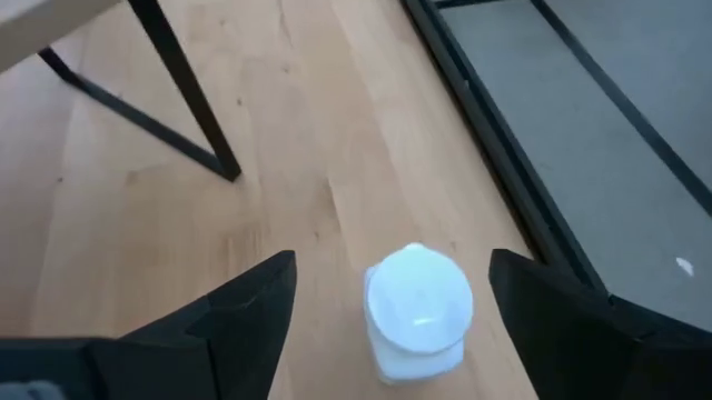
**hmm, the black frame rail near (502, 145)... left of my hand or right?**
Right.

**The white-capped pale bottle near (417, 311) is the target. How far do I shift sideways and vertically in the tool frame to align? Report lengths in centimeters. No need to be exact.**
Right 1 cm, then down 3 cm.

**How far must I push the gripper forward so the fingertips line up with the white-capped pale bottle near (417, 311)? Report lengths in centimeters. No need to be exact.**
1 cm.

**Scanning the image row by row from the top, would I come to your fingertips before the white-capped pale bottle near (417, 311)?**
Yes.

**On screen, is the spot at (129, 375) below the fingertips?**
Yes.

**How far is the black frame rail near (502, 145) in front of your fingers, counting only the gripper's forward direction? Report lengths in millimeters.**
152 mm.

